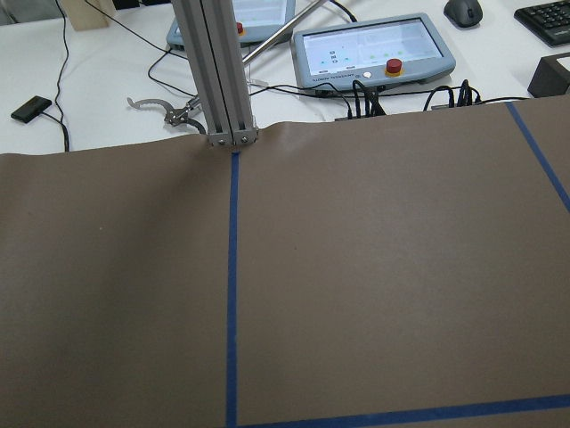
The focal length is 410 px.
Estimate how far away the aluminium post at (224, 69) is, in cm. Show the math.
Real size ≈ 6.5 cm
Opposite edges: (192, 76), (244, 65)
Size in the image = sqrt((244 - 192)^2 + (76 - 65)^2) = 53 px
Distance = focal length * real size / size in the image = 410 * 6.5 / 53 = 50.3 cm
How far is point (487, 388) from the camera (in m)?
0.371
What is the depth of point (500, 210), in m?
0.486
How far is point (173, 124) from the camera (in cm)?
79.2
